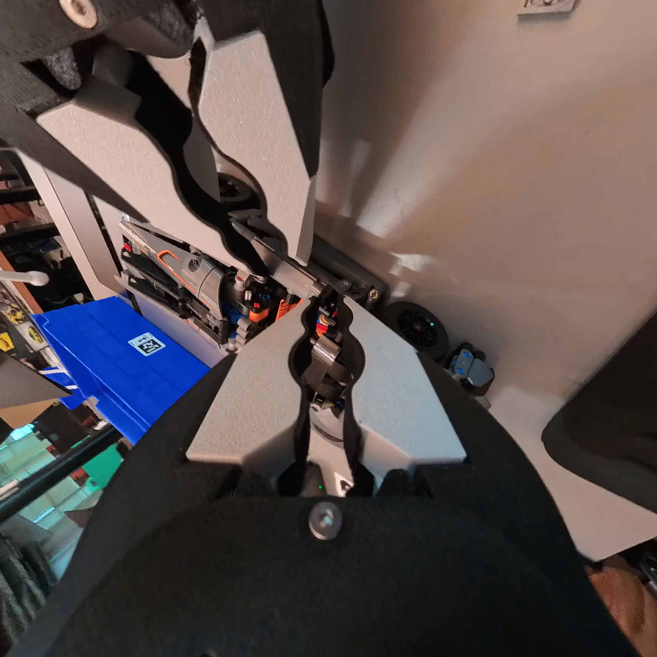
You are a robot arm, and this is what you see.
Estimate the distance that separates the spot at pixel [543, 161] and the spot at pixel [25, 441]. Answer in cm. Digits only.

696.1

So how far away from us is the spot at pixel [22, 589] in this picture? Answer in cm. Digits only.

399.3

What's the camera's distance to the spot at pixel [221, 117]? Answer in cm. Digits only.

8.0

